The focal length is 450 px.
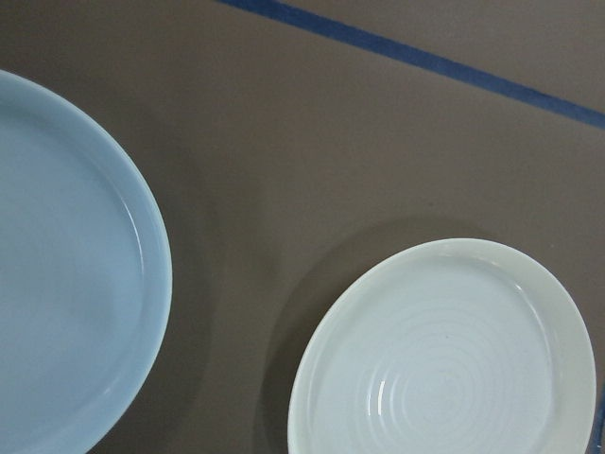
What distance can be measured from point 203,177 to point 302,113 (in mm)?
57

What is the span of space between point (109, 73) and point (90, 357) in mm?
125

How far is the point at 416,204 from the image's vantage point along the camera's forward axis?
0.756 ft

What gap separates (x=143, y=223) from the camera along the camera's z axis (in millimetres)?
193

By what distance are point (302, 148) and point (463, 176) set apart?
89 mm

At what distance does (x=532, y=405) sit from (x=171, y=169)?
0.235 metres

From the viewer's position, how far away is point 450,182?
0.235 m

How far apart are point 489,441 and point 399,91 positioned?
197mm

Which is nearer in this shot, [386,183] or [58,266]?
[58,266]

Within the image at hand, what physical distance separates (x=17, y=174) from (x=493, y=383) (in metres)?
0.257

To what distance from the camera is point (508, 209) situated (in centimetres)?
24.3

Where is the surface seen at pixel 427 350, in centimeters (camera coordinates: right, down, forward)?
(6.7, 6.1, 23.5)

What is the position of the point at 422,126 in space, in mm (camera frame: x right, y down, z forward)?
(62, -56, 230)

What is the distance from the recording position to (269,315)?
0.213 meters

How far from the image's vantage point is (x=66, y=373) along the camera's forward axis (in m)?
0.192

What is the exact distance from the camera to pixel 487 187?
9.45 inches

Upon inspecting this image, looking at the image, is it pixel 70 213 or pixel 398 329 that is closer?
pixel 70 213

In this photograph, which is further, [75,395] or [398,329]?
[398,329]

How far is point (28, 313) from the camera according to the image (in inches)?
7.40

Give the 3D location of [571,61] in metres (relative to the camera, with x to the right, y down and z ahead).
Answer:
(0.153, -0.098, 0.252)

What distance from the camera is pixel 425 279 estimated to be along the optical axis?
9.08 inches
